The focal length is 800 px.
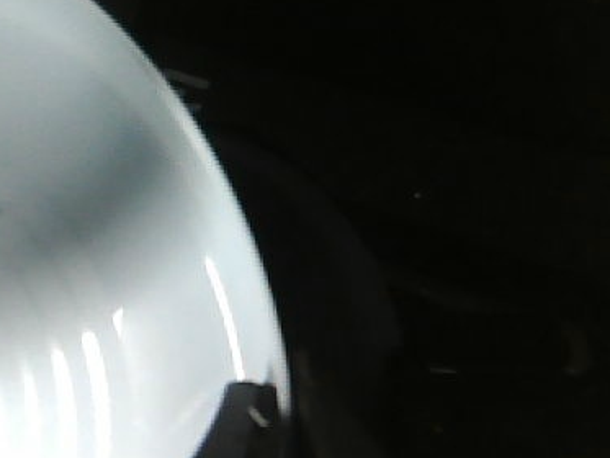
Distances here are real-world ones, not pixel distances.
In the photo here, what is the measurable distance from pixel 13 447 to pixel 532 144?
4.70 inches

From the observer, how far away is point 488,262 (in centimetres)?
17.4

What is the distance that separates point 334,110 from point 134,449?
90mm

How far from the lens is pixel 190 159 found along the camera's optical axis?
0.426 ft

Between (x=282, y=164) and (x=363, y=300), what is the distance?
3.7 centimetres

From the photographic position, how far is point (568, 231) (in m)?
0.172

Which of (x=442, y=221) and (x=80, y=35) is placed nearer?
(x=80, y=35)

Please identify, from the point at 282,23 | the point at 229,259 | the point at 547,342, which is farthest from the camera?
the point at 282,23

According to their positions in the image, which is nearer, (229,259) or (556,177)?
(229,259)

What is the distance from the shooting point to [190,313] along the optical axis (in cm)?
13.0

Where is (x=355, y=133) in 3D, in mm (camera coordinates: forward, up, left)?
(184, 22, -12)

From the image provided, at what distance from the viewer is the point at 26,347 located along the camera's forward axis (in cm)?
13.7

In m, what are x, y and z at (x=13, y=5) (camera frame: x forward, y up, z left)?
(0.131, 0.037, 0.048)

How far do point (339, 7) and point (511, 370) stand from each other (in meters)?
0.090

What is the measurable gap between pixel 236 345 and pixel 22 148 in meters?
0.050

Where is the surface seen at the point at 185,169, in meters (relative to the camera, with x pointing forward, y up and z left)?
(0.130, 0.010, 0.019)

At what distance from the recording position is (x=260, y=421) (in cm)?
9.9

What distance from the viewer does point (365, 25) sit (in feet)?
0.610

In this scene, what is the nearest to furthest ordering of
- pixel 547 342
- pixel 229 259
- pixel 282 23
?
1. pixel 229 259
2. pixel 547 342
3. pixel 282 23

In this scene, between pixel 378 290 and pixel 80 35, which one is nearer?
pixel 80 35

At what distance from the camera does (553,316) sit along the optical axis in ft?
0.557

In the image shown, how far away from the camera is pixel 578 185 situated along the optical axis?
0.566ft

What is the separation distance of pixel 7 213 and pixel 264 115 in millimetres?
71
